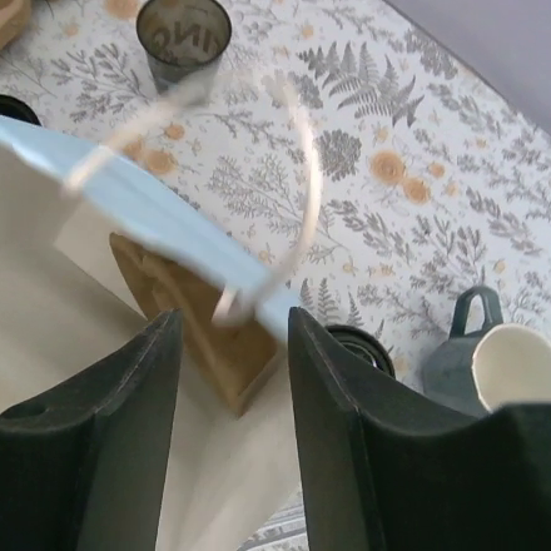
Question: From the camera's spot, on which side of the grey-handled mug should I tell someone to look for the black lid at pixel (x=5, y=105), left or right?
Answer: left

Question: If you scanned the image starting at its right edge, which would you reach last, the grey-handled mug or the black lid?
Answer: the black lid

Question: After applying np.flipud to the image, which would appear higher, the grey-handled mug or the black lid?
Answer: the grey-handled mug

